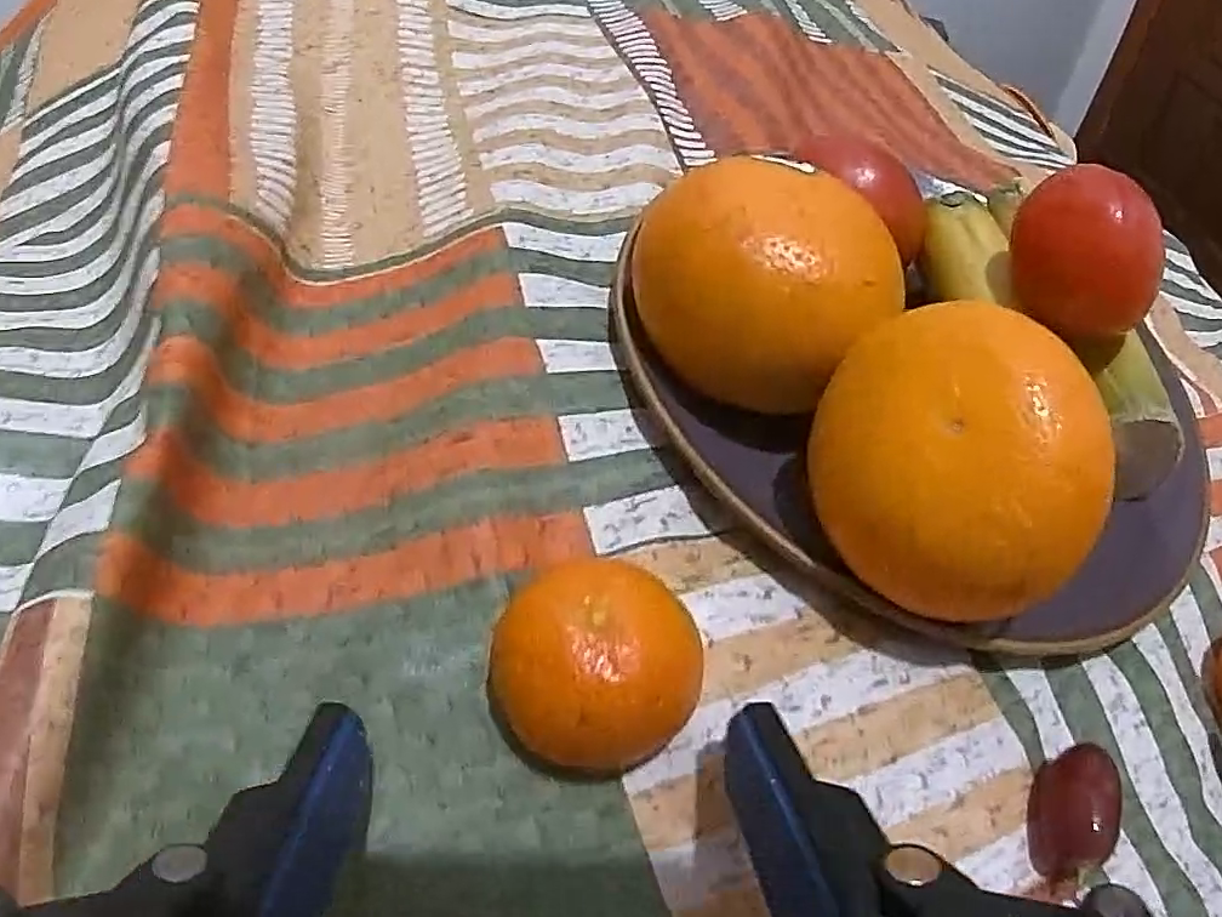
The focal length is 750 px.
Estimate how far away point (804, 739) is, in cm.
13.3
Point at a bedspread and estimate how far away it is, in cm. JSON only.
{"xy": [304, 352], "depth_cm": 19.0}
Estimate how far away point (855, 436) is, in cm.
12.8
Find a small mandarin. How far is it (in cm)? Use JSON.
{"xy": [594, 665], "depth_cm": 11.8}
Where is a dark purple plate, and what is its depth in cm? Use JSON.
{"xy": [1165, 523], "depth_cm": 15.9}
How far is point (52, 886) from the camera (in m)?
0.096
